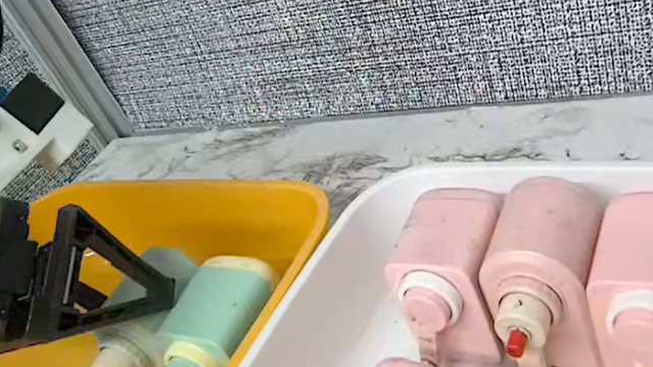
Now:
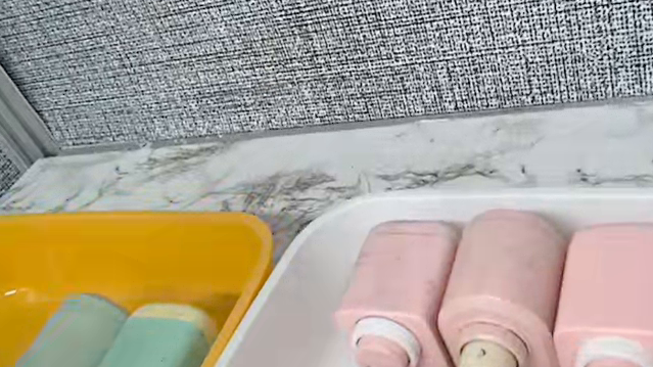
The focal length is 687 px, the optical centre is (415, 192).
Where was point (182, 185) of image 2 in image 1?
[245, 164]
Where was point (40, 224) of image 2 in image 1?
[121, 187]
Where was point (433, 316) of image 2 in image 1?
[475, 271]
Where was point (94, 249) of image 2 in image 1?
[166, 215]
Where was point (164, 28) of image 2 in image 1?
[233, 17]
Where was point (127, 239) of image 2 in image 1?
[196, 206]
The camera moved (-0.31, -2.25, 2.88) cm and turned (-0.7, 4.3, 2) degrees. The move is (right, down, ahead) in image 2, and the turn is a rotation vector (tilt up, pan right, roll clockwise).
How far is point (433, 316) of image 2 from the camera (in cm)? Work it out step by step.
In image 1: (475, 271)
Lens distortion: small, but non-square pixels can throw off triangulation
Depth by eye: about 34.1 cm
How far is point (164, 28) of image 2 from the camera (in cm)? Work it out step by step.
In image 1: (233, 17)
Lens distortion: small, but non-square pixels can throw off triangulation
Depth by eye: about 71.2 cm
